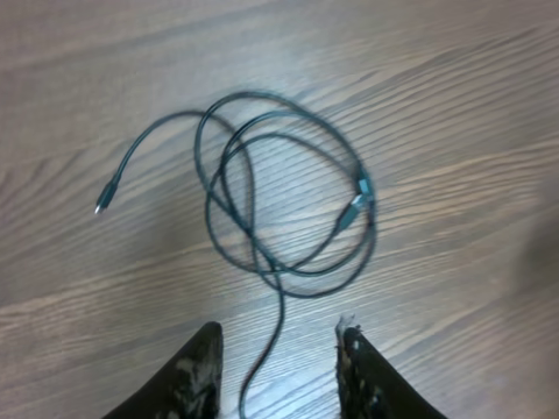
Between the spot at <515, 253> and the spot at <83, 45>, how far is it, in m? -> 0.508
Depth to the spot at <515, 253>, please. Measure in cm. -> 42.9
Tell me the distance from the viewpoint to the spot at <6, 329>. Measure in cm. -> 36.4
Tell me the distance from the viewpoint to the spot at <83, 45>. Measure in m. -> 0.360
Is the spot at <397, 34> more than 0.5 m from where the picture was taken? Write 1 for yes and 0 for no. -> 0
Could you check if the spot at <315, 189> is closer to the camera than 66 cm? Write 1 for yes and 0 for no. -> 1
